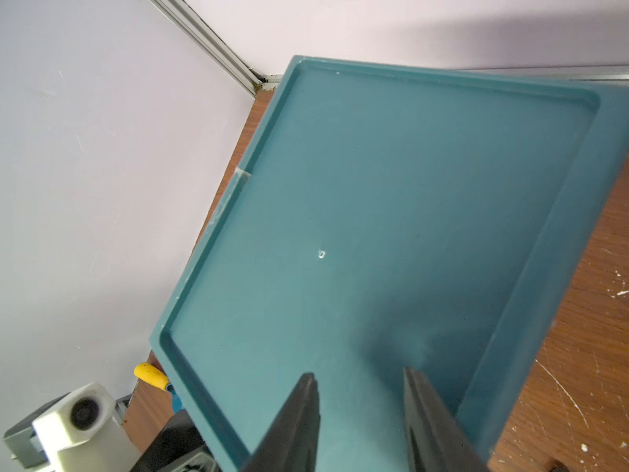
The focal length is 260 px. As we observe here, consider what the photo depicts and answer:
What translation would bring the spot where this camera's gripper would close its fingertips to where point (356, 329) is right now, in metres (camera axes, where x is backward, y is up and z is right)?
(-0.022, 0.012, 0.007)

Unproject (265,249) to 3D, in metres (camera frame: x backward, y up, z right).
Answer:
(-0.161, -0.008, -0.027)

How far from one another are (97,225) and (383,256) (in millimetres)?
595

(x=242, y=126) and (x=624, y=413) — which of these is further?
(x=242, y=126)

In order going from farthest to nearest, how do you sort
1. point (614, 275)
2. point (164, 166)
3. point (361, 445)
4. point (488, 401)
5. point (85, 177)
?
point (164, 166) > point (85, 177) > point (614, 275) > point (361, 445) > point (488, 401)

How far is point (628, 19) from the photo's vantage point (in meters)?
0.203

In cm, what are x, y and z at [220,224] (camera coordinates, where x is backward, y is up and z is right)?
(-19.0, 0.8, -6.2)

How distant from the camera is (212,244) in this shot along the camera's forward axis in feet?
0.625

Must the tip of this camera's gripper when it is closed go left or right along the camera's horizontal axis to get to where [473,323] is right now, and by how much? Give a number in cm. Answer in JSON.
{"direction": "right", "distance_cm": 4.6}

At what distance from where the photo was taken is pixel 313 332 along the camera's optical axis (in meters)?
0.128

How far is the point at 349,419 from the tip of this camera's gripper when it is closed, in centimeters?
2.3

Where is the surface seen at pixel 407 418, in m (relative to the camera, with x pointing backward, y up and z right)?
(-0.088, -0.059, 0.033)

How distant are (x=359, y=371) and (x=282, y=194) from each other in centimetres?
10.2

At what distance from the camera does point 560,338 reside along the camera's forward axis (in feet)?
0.743

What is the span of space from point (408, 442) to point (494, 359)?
1.62 inches

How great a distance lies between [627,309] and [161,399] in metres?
0.703

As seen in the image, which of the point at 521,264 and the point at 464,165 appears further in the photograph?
the point at 464,165

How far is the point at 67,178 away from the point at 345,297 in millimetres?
570

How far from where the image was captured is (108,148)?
1.697 feet

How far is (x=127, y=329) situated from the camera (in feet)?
2.035

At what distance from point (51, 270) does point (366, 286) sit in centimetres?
61.0

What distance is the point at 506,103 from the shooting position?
0.341 ft

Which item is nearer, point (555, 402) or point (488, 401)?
point (488, 401)

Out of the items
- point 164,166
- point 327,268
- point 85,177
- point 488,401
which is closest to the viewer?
point 488,401

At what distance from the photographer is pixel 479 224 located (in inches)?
3.89

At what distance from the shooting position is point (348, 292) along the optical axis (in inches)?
4.87

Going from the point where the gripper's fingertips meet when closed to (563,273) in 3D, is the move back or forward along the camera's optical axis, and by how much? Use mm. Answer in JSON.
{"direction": "back", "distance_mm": 22}
